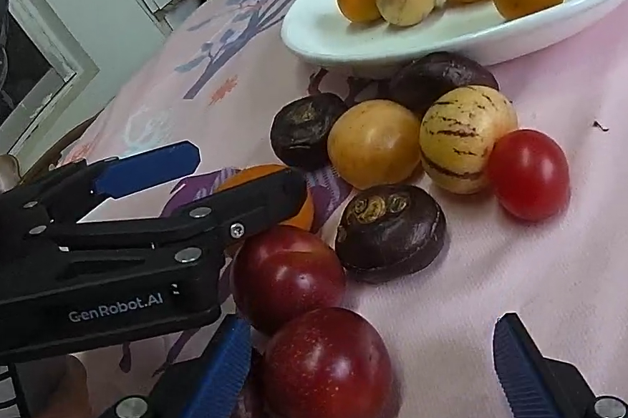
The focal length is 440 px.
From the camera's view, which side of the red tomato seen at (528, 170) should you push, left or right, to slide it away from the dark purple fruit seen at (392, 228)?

left

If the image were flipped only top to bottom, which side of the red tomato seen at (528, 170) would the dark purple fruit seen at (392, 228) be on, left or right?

left

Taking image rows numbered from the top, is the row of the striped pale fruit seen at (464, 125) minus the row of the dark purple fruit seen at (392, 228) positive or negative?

negative

